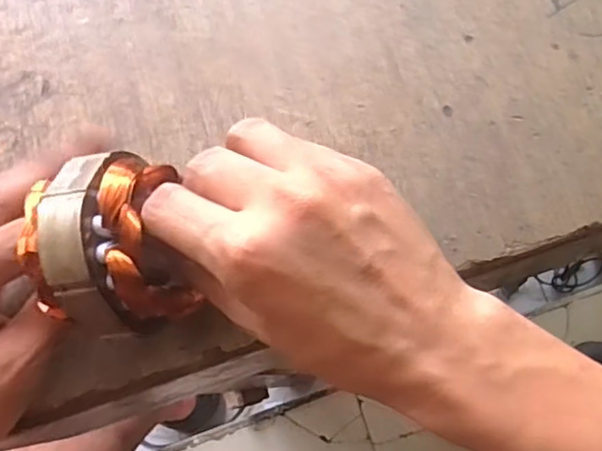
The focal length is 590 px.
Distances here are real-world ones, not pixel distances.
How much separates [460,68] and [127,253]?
0.613 ft

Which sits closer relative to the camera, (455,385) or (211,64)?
(455,385)

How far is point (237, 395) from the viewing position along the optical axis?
0.751m

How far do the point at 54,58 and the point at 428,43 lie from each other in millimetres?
204

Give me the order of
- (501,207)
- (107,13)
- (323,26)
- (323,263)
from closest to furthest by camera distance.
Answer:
(323,263) < (501,207) < (323,26) < (107,13)

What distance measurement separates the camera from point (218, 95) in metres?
0.335

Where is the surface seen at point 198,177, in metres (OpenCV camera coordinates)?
(-0.035, -0.017, 0.234)

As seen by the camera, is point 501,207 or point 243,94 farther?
point 243,94

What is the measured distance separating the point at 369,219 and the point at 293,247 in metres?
0.031

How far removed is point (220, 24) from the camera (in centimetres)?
34.5

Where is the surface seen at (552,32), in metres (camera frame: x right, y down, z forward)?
(0.135, -0.104, 0.297)

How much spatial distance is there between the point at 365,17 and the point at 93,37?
5.90 inches

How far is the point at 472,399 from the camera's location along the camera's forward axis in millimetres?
211

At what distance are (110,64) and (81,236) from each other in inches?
5.96

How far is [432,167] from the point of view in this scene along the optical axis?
296 millimetres

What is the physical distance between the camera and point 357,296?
208 mm

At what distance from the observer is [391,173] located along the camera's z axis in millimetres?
299

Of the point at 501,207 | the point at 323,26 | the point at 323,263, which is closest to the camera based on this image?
the point at 323,263

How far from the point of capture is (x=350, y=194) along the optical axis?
0.215m

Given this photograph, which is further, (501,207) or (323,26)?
(323,26)

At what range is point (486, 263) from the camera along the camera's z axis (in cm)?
27.9

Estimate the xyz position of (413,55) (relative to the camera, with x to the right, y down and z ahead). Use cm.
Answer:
(6.2, -9.1, 31.3)

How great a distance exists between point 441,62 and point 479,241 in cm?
10.0
